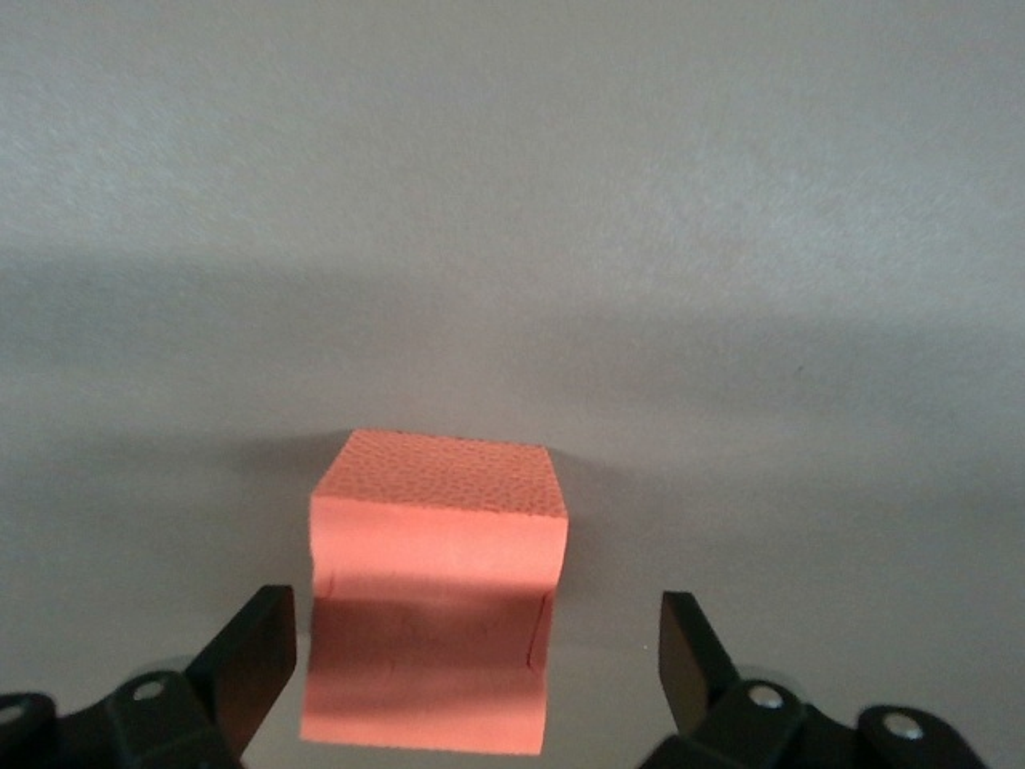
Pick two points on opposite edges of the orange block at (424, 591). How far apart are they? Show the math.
Physical span: about 5.2 cm
Opposite edges: (314, 583), (552, 602)
Span in pixels = sqrt((552 - 314)^2 + (602 - 583)^2) = 239 px
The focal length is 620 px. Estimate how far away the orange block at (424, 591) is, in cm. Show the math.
Depth = focal length * physical span / span in pixels = 620 * 5.2 / 239 = 13.5 cm
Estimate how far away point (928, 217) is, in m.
0.187
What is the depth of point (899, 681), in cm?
21.8
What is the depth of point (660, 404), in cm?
19.4
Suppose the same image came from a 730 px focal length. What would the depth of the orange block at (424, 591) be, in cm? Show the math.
Depth = focal length * physical span / span in pixels = 730 * 5.2 / 239 = 15.9 cm
